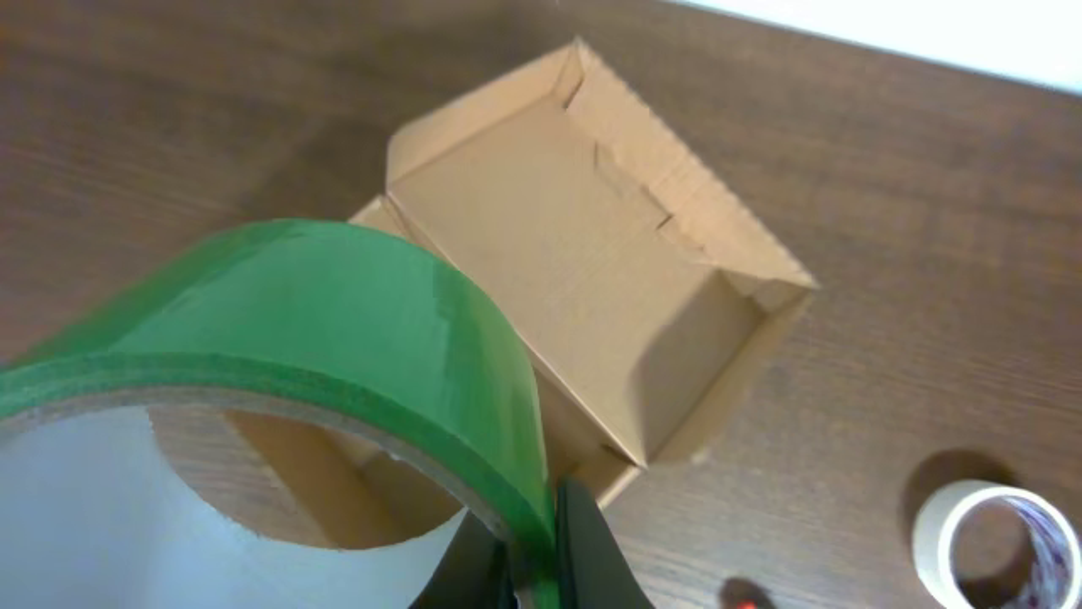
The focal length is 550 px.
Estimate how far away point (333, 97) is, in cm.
40.0
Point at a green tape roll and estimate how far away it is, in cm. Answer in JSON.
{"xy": [310, 322], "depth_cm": 7.4}
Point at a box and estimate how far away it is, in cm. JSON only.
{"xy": [553, 193], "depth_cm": 32.1}
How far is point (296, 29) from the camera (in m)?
0.407
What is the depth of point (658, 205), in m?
0.341
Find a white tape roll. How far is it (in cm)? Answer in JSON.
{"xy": [1050, 569], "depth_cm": 35.5}
